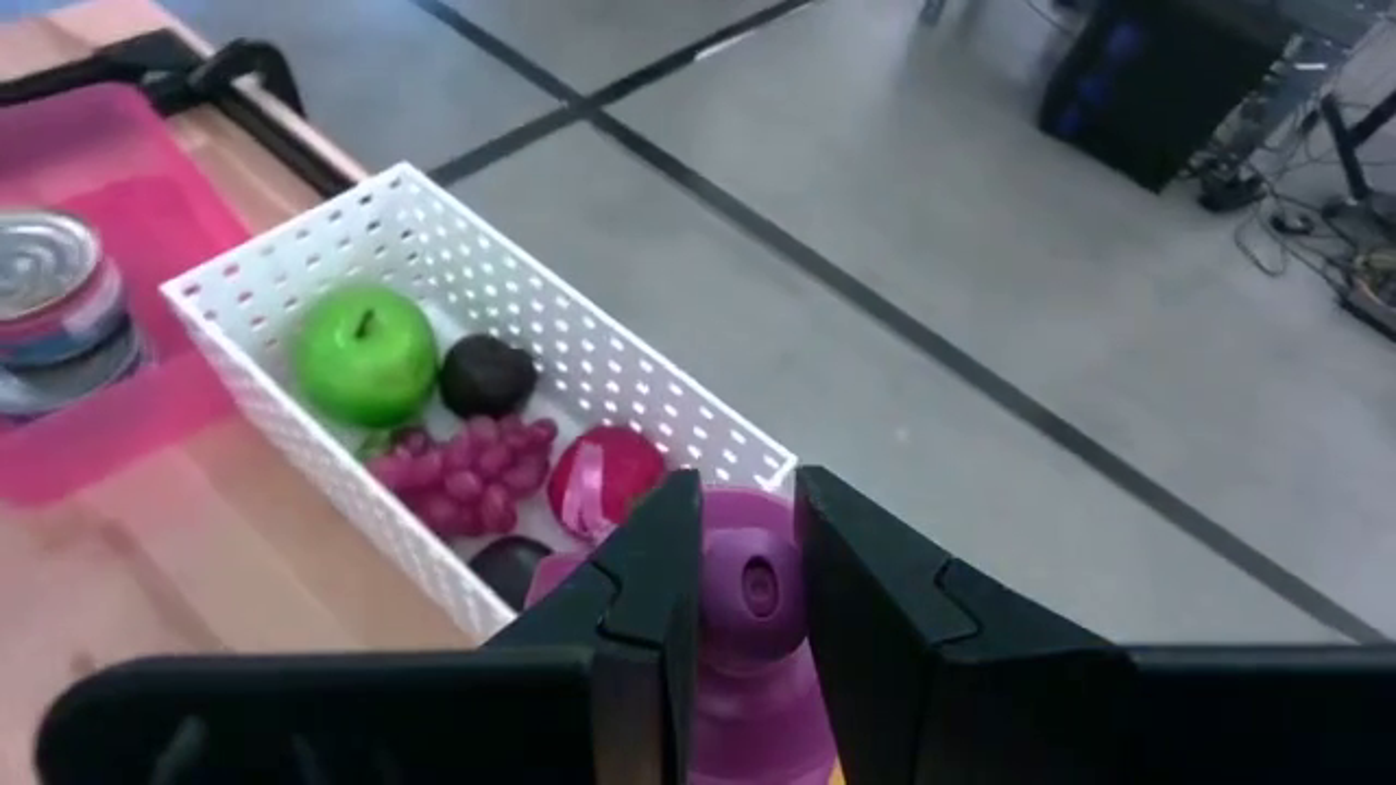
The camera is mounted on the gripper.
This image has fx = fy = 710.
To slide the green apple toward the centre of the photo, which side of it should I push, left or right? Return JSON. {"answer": "left"}
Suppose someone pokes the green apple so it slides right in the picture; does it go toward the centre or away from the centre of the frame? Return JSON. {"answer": "toward the centre"}
